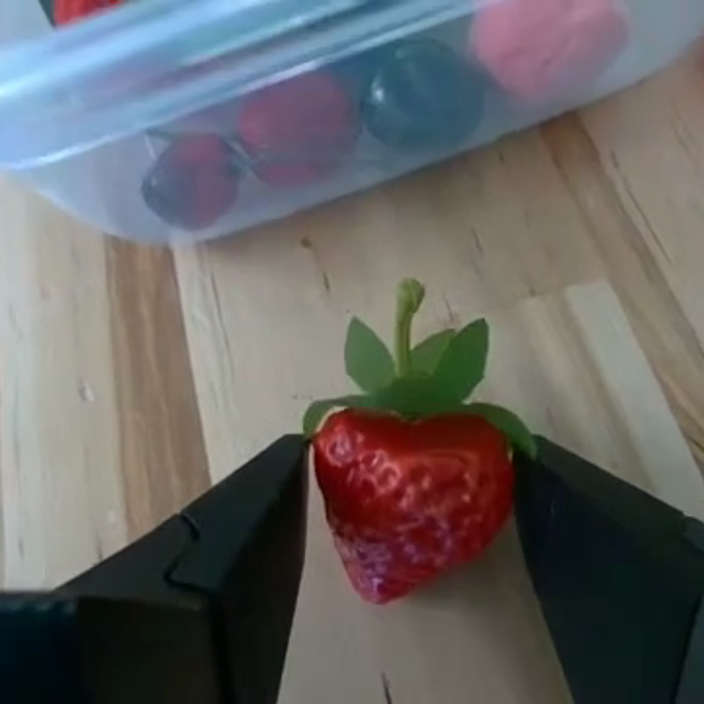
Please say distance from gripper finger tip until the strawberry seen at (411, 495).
0.014 meters
